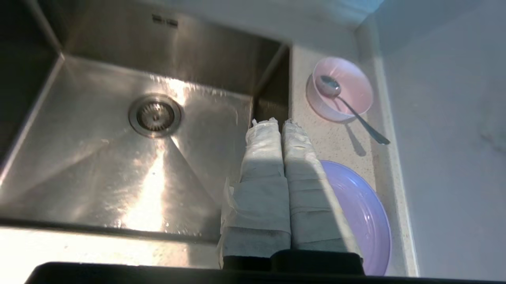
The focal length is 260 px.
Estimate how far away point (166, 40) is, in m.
0.574
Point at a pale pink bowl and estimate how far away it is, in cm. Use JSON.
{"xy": [334, 67], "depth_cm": 51.1}
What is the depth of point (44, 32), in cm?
55.3
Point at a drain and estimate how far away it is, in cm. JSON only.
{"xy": [155, 113], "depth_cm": 64.4}
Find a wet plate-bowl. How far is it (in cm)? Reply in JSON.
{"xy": [359, 201], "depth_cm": 40.1}
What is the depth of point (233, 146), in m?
0.663
